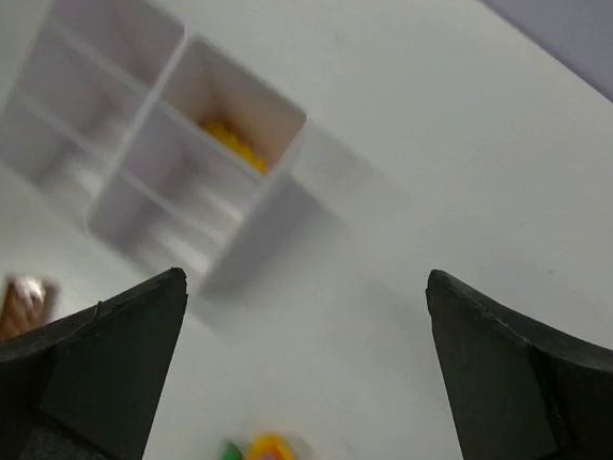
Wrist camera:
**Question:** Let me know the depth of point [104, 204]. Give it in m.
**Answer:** 0.285 metres

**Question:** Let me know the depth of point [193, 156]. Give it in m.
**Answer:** 0.353 metres

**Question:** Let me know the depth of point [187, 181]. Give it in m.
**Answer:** 0.375 metres

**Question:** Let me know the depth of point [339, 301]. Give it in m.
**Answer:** 0.376 metres

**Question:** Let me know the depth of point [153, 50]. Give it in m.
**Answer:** 0.351 metres

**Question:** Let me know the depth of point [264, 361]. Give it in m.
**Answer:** 0.362 metres

